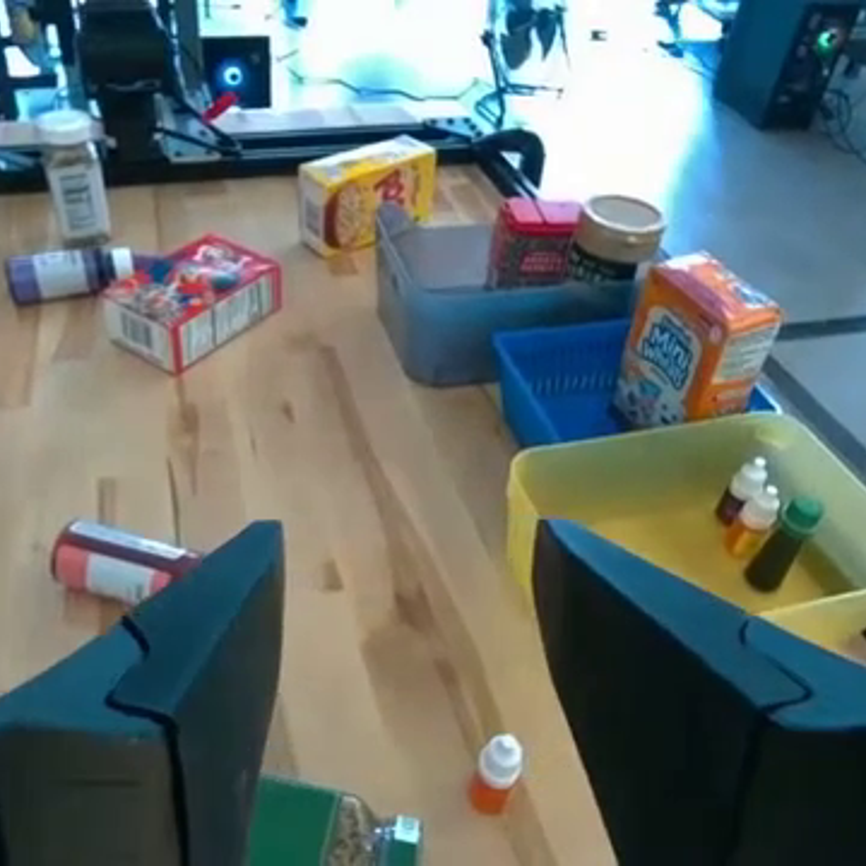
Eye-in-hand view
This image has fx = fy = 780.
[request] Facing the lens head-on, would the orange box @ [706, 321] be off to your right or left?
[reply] left
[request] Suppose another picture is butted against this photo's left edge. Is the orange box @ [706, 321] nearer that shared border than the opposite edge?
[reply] no
